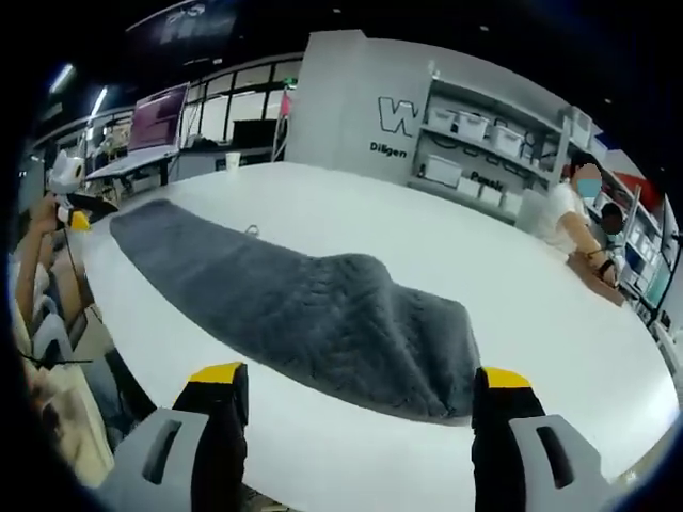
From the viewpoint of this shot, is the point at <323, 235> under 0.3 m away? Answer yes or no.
No
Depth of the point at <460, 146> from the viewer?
2.21 m
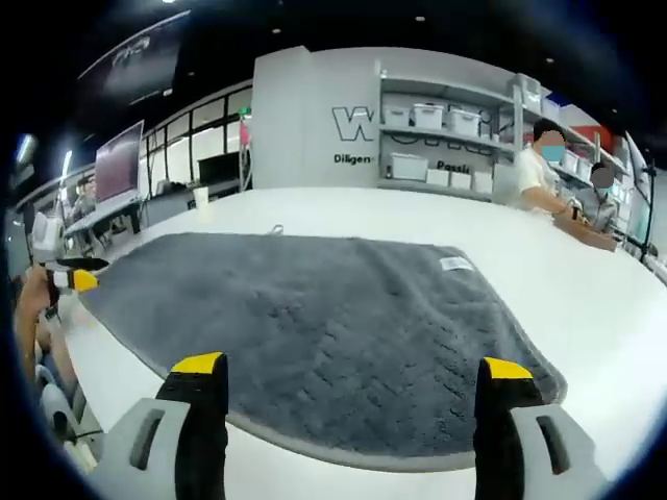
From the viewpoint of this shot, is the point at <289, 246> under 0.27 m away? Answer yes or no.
No
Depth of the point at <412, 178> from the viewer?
2.19 m
